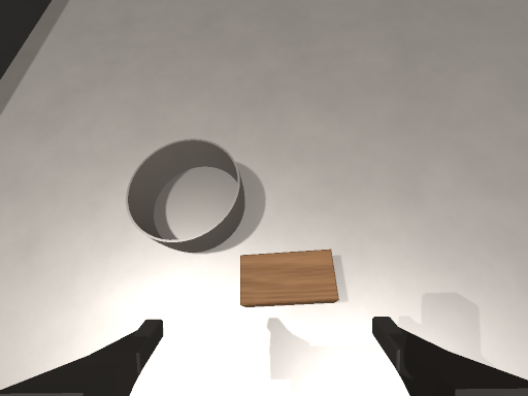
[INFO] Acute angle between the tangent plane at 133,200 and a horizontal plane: 89 deg
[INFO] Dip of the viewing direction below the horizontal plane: 64 deg
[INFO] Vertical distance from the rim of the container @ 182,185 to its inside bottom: 4.6 cm
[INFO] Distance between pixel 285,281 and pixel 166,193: 16.9 cm
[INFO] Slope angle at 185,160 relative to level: 85 deg
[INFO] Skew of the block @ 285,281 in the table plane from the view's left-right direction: 2 deg
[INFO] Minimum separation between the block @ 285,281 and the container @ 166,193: 2.8 cm
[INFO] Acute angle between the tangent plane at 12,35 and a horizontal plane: 90 deg
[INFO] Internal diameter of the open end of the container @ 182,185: 10.6 cm
